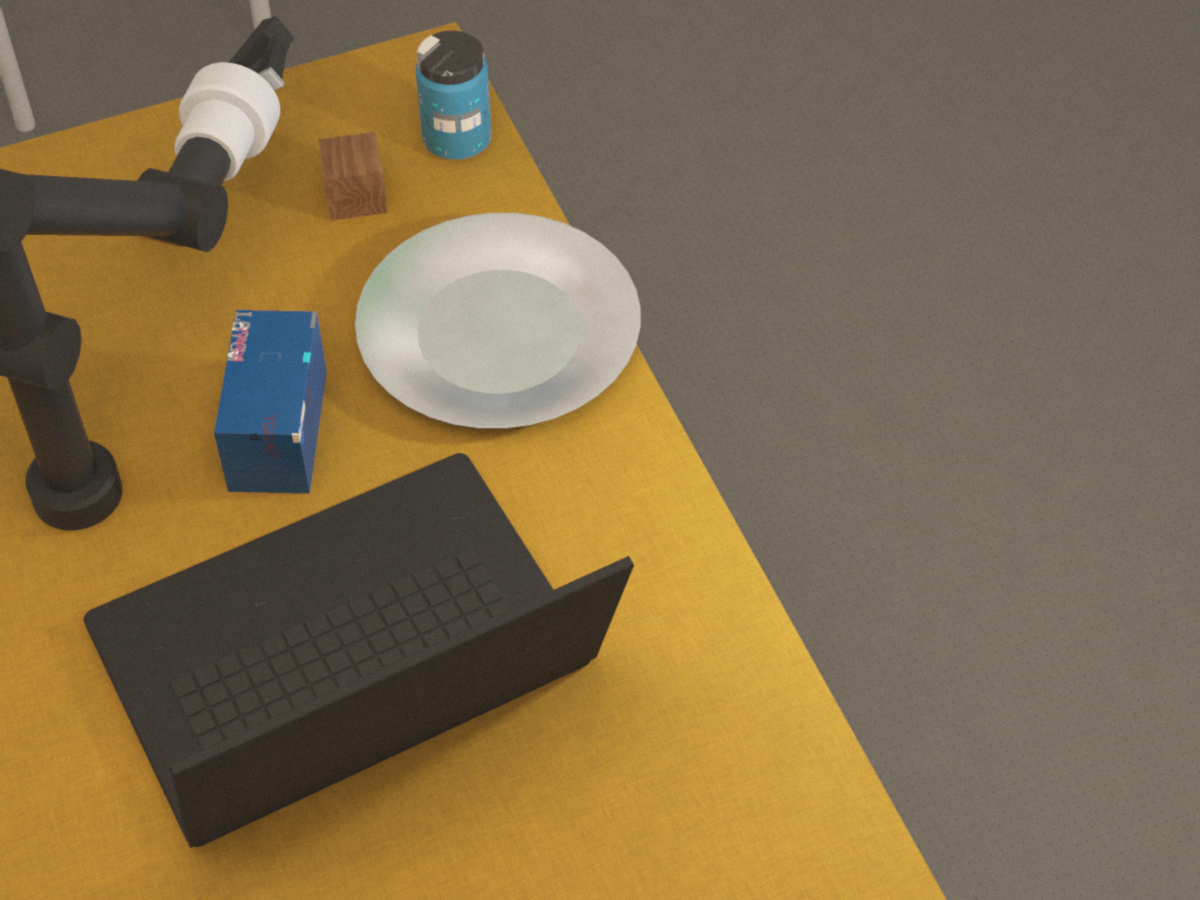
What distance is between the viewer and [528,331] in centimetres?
185.4

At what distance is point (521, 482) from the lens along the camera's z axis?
1758 mm

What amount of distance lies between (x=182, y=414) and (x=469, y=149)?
1.268 ft

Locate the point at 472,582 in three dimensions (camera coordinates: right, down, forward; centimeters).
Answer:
(-10.2, 10.6, 168.1)

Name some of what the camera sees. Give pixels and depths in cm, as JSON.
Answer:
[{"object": "block", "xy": [353, 176], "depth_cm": 190.3}, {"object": "jar", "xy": [453, 95], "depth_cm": 191.7}]

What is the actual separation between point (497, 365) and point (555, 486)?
13.9 centimetres

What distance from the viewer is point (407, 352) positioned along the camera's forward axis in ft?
6.018

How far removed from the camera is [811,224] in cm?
299.1

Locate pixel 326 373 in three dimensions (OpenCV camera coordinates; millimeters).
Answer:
(-239, -67, 1829)

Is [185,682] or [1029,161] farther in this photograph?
[1029,161]

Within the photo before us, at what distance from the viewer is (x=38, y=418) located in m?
1.632

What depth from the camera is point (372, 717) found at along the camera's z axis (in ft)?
4.821

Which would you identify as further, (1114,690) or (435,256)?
(1114,690)

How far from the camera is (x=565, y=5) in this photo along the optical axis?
10.758 ft

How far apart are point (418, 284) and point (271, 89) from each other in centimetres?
21.6

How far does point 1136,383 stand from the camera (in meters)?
2.811

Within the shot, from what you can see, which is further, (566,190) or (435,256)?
(566,190)

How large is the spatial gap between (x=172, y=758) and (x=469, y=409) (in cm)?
39.7
